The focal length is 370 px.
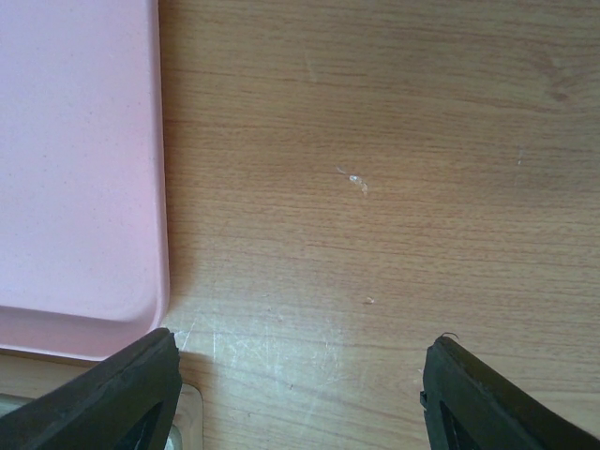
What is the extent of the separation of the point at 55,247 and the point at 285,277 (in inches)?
3.82

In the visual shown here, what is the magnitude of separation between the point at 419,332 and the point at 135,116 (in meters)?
0.134

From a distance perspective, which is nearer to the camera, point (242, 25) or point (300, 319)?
point (242, 25)

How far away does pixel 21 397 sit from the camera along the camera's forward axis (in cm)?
15.0

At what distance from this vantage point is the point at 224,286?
0.149 meters

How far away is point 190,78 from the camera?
128 mm

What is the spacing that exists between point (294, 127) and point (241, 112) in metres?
0.020

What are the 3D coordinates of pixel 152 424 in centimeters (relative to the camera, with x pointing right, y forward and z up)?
(-3.3, 8.0, -4.4)

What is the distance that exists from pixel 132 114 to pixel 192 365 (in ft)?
0.350

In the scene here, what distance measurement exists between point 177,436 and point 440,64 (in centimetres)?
16.7

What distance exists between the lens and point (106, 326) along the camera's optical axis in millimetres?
156

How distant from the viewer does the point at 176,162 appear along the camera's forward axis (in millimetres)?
137

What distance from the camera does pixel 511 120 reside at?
0.389ft

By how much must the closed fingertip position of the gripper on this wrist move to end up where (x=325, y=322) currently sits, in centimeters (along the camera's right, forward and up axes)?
(0.9, 5.2, -0.5)

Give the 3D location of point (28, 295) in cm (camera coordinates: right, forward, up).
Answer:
(-12.0, 16.0, -3.1)

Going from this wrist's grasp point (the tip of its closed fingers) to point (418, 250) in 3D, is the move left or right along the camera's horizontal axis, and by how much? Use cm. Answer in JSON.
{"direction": "right", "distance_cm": 4.2}

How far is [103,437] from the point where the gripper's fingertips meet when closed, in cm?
4.8

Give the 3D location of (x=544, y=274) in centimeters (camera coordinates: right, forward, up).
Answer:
(8.8, 13.1, -1.8)

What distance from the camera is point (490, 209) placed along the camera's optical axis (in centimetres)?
12.7

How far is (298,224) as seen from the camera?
13.7cm

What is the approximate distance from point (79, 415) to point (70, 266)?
0.117m

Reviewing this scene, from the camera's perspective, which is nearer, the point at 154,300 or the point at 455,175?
the point at 455,175

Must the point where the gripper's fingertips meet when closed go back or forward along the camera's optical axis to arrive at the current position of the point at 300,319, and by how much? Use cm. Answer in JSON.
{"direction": "forward", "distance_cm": 5.3}

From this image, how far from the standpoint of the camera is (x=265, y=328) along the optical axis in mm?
151
